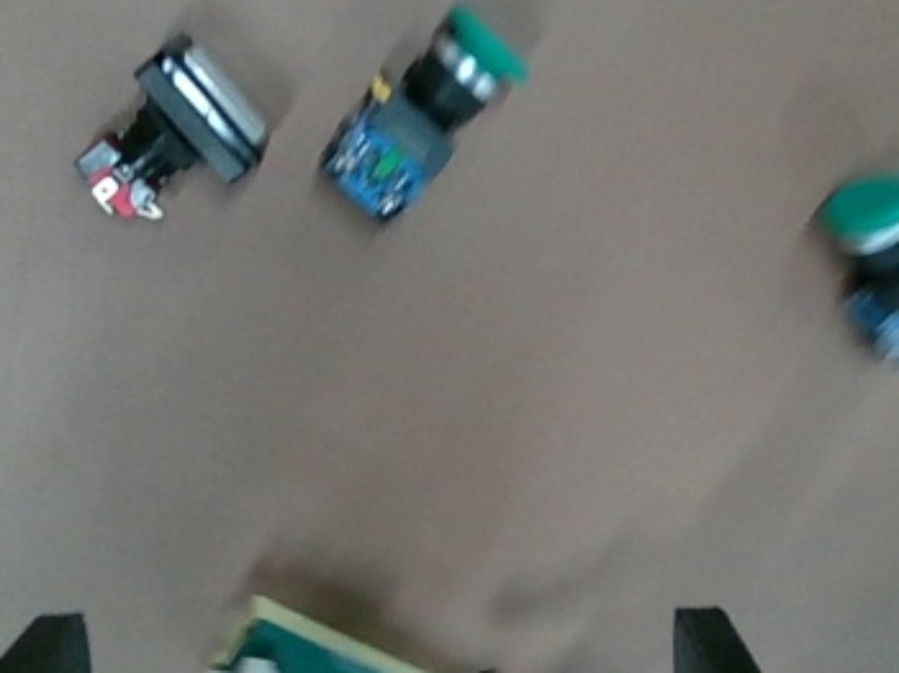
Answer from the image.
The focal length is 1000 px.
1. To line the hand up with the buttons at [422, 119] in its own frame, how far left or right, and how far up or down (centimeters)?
right: 0.4 cm and up: 8.9 cm
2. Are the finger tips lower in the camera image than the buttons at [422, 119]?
yes
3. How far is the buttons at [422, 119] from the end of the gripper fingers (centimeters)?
22.2 cm
